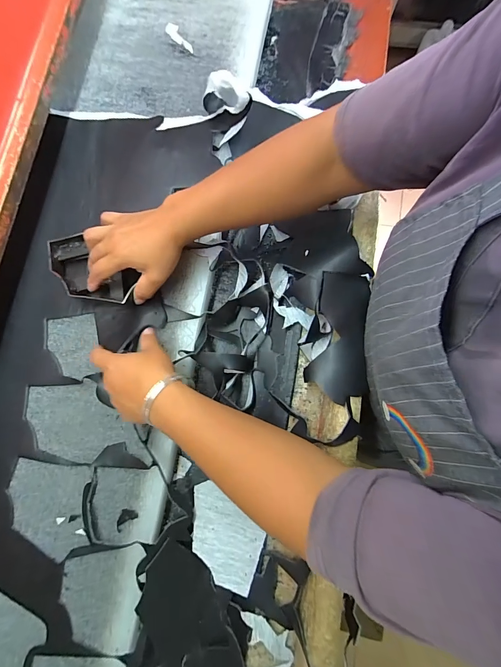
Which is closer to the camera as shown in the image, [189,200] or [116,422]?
[189,200]

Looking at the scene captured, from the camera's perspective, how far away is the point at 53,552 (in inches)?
15.48

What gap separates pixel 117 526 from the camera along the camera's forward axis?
1.305 ft

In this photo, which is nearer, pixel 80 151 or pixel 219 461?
pixel 219 461

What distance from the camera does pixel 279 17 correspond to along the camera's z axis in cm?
57.0

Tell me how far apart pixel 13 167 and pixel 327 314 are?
460 millimetres

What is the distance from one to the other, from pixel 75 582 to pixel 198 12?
2.911ft

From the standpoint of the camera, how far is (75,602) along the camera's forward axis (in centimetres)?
38.4

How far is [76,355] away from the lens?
44.1 centimetres

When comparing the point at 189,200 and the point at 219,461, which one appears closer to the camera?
the point at 219,461

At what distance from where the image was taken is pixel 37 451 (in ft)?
1.364

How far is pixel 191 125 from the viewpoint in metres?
0.501

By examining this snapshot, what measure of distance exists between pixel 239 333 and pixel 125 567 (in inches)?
13.07

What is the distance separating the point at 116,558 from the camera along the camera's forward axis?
1.283ft

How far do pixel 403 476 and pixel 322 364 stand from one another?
16.7 cm

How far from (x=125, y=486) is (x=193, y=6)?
784 mm

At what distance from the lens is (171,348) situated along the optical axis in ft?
1.428

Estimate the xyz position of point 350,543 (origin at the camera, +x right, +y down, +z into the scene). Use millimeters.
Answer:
(73, 154, 231)

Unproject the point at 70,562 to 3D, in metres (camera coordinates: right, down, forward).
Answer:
(-0.223, 0.284, 0.391)

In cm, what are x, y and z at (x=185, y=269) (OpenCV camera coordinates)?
(-9.4, -9.4, 45.9)

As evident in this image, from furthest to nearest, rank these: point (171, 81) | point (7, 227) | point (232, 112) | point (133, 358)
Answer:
point (171, 81)
point (232, 112)
point (7, 227)
point (133, 358)

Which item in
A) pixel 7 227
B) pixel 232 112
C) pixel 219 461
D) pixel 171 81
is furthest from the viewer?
pixel 171 81

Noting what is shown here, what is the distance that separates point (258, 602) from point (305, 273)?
0.414 metres
